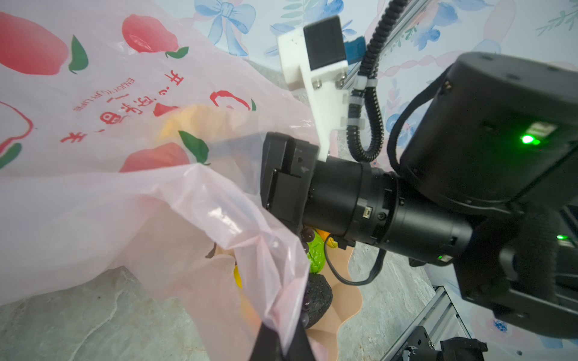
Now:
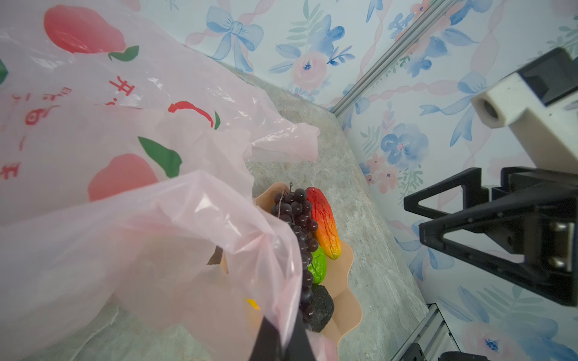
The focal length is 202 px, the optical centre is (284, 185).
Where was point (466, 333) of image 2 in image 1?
[474, 315]
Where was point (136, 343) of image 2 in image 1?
[136, 336]
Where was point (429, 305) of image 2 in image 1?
[436, 288]
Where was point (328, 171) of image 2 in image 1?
hidden
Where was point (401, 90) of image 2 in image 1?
[407, 65]
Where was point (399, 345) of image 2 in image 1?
[403, 328]
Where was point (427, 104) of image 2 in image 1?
[434, 79]
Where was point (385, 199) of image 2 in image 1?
hidden
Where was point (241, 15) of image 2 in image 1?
out of view
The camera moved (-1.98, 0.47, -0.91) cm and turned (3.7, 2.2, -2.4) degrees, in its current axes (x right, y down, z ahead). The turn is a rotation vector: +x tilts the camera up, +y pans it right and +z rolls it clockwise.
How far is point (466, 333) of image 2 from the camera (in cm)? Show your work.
In image 1: (474, 315)
Lens distortion: small, but non-square pixels can throw off triangulation
Estimated depth: about 55.9 cm
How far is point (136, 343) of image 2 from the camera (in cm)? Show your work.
In image 1: (136, 336)
Lens distortion: small, but non-square pixels can throw off triangulation
Estimated depth: about 20.8 cm
